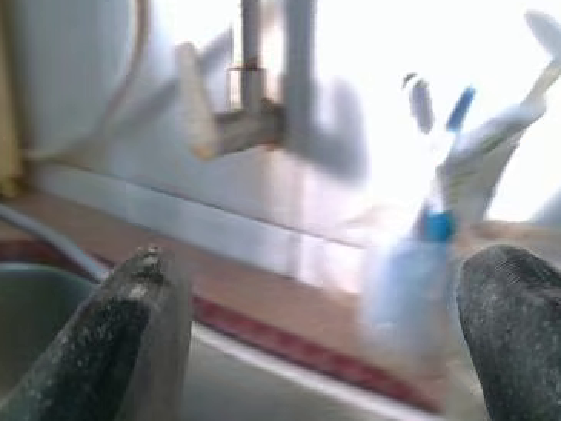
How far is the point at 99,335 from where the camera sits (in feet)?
0.22

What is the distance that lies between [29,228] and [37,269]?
0.05 metres

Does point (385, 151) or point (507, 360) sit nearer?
point (507, 360)

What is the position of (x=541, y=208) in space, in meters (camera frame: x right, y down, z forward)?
(0.140, -0.001, 0.334)

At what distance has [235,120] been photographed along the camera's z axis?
39.0 cm

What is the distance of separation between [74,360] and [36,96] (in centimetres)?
57.1

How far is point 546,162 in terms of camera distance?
12.90 inches

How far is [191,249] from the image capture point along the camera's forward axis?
49.5 cm

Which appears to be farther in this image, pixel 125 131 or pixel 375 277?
pixel 125 131

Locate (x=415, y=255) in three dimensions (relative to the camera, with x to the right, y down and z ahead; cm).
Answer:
(6.7, 2.3, 30.9)

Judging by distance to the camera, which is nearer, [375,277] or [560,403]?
[560,403]

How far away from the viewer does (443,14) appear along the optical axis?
344 mm

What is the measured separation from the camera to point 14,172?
1.922ft

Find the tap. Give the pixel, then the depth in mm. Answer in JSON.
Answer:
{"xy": [240, 86], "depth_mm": 396}

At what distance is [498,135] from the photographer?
265mm

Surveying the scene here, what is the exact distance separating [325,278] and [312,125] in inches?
4.19

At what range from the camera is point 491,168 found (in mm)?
285

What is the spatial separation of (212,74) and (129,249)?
0.15 metres
